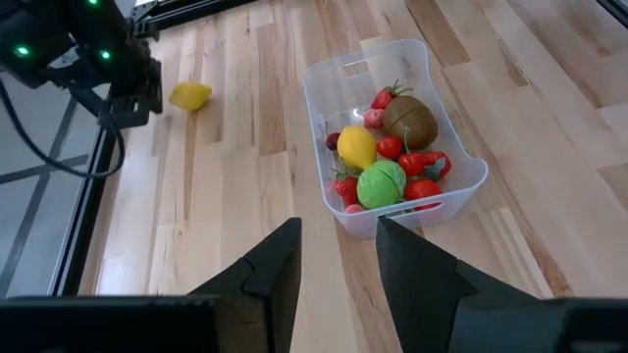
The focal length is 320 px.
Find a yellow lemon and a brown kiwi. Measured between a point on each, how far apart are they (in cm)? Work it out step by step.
Yellow lemon: pixel (357, 147), depth ≈ 34.3 cm
Brown kiwi: pixel (409, 120), depth ≈ 33.1 cm
Gap in the image plane ≈ 5.9 cm
Depth gap = 34.3 - 33.1 = 1.2 cm
Distance = sqrt(gap in the image plane^2 + depth gap^2) = sqrt(5.9^2 + 1.2^2) = 6.0 cm
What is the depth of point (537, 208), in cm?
30.7
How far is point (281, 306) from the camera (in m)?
0.068
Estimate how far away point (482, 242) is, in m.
0.302
